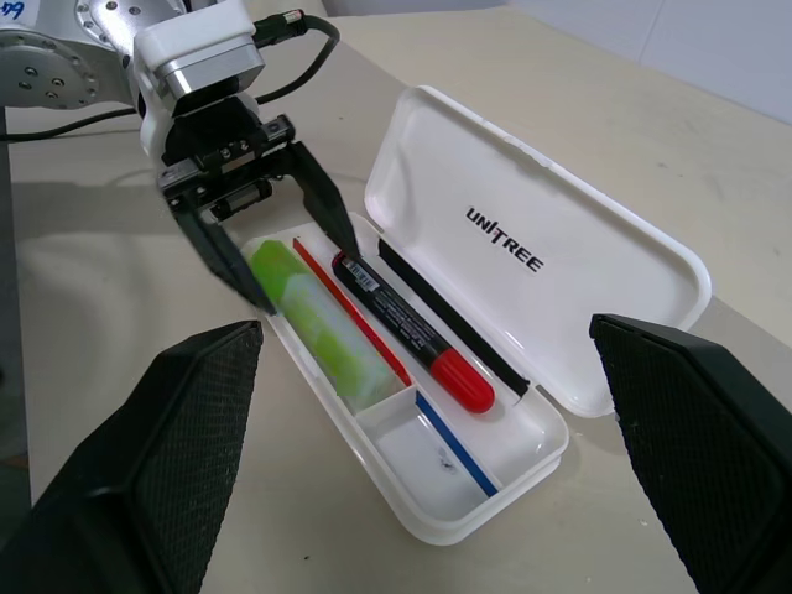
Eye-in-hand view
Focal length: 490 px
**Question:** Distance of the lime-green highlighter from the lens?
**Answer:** 229mm

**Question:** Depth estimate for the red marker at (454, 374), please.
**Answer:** 230mm

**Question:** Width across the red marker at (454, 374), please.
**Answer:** 16mm

